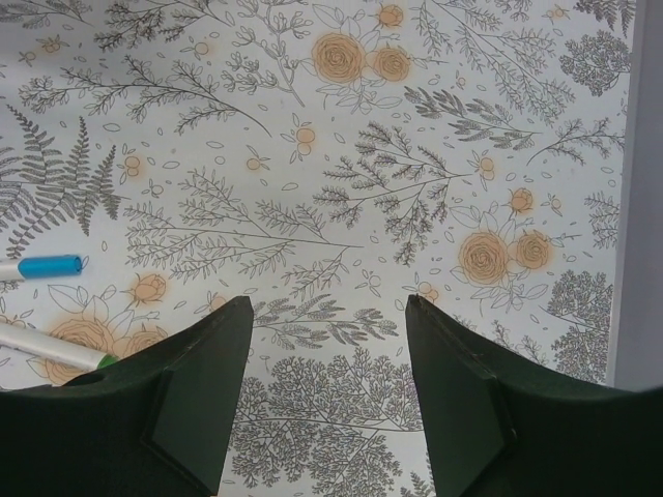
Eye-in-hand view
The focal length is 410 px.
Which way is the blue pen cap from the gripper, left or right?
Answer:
Left.
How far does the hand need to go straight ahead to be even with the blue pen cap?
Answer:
68 mm.
